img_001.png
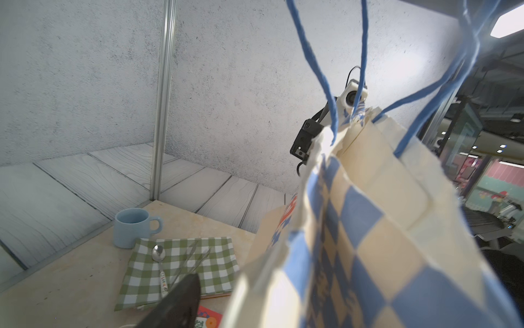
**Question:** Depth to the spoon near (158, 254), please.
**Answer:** 557 millimetres

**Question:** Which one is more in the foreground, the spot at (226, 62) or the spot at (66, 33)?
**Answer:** the spot at (66, 33)

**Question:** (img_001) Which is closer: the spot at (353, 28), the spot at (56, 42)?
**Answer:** the spot at (56, 42)

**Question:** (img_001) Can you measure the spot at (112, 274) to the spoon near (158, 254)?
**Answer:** 109 millimetres

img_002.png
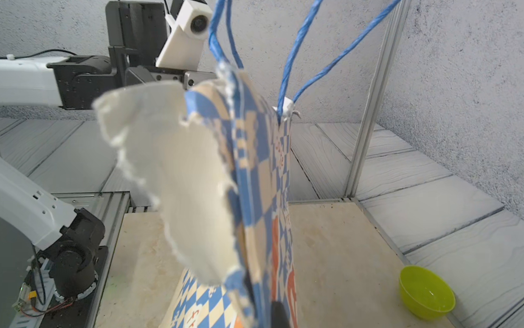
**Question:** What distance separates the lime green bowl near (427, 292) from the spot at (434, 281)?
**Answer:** 26 millimetres

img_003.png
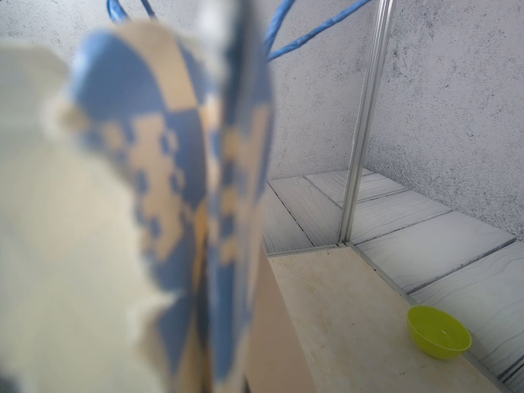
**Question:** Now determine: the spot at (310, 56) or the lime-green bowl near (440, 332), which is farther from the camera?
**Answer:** the spot at (310, 56)

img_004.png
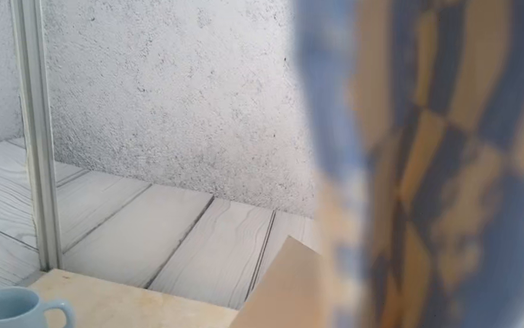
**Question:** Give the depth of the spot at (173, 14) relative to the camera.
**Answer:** 750 millimetres

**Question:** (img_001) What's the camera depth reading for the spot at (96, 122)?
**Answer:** 531 millimetres

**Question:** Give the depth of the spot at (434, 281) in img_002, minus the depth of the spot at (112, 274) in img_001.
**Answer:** 140 millimetres

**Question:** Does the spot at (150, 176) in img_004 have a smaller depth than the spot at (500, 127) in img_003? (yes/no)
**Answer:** no

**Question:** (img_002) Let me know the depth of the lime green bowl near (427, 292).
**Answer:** 627 millimetres

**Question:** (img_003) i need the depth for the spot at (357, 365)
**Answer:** 565 millimetres

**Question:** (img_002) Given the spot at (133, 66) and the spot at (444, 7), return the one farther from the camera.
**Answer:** the spot at (444, 7)

